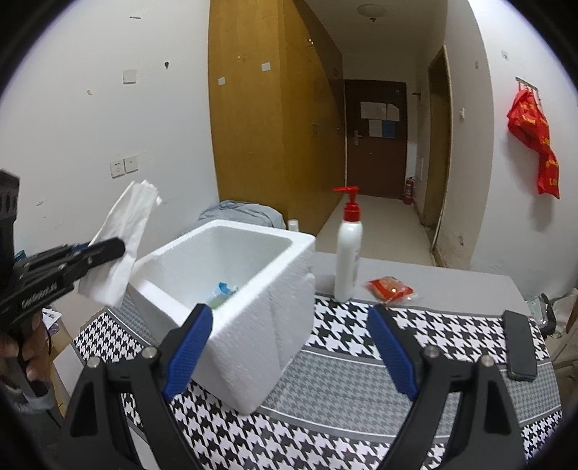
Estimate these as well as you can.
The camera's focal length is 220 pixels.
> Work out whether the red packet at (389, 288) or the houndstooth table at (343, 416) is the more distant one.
My answer is the red packet.
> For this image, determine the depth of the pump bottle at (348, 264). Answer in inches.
Maybe 13.6 in.
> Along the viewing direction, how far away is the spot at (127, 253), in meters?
Depth: 0.159 m.
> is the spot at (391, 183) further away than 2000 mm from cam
yes
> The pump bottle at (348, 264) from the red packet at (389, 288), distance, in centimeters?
approx 10.4 cm
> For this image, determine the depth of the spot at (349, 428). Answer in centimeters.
Somewhere near 18.4 cm.
